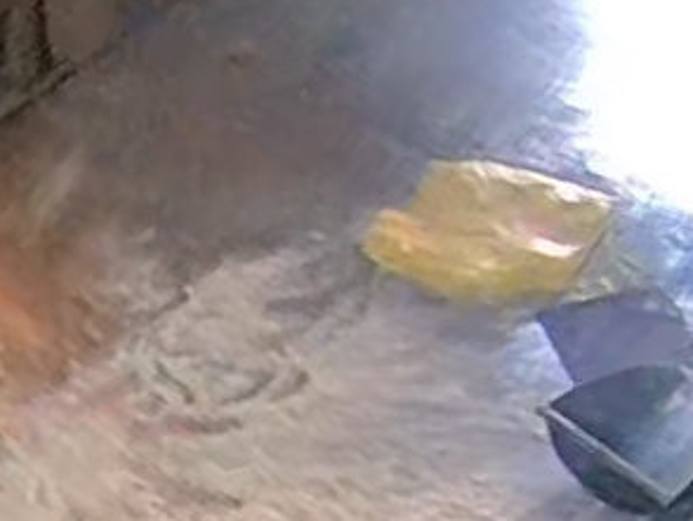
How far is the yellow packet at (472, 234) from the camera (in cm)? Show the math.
Opposite edges: (378, 212), (586, 270)
Real span ≈ 14.0 cm
Span in the image = √((586 − 378)² + (270 − 212)²) = 216 px
Focal length ≈ 1380 px
Distance = focal length × real span / span in the image = 1380 × 14.0 / 216 = 89.4 cm
